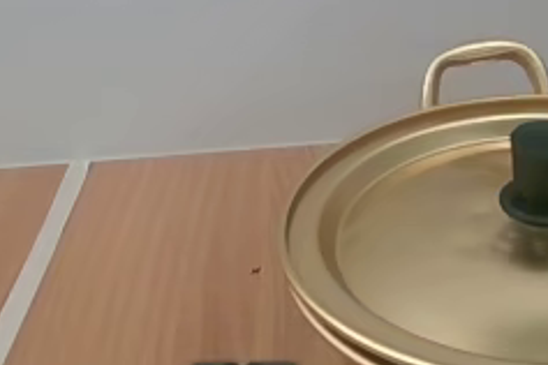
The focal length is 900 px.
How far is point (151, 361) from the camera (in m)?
0.351
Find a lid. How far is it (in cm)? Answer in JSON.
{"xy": [526, 246], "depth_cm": 26.7}
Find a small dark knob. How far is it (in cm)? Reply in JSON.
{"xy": [542, 199], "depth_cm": 27.5}
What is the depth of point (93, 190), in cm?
47.5
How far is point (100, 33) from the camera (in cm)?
46.6
